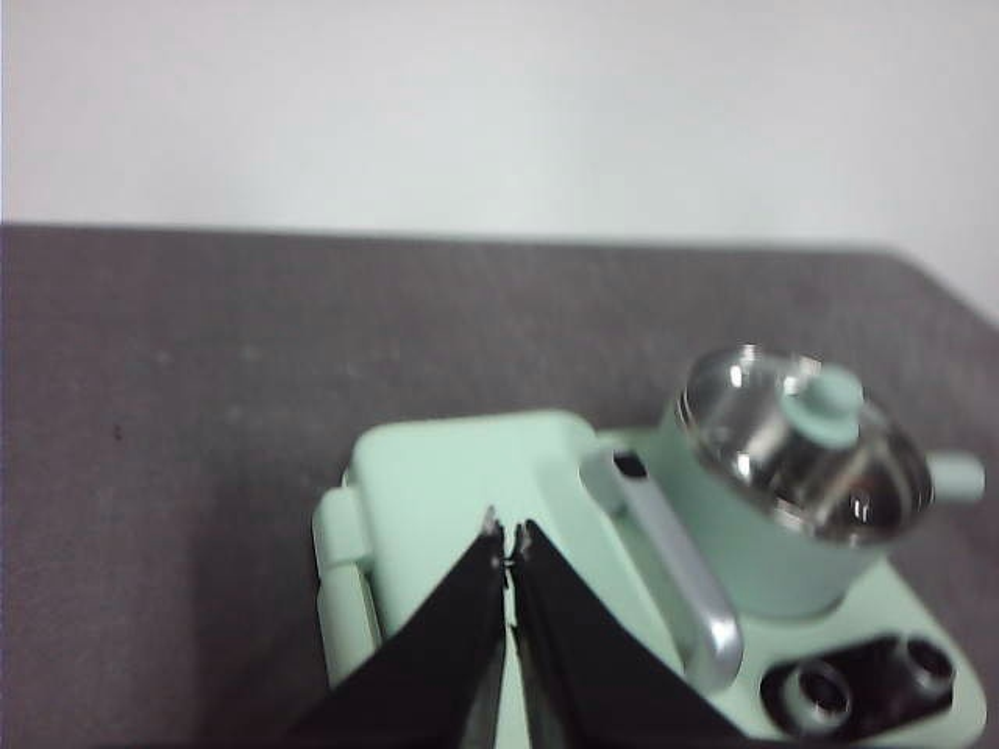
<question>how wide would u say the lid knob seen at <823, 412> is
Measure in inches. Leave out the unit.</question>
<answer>1.7</answer>
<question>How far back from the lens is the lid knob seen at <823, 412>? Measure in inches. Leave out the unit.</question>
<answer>16.3</answer>
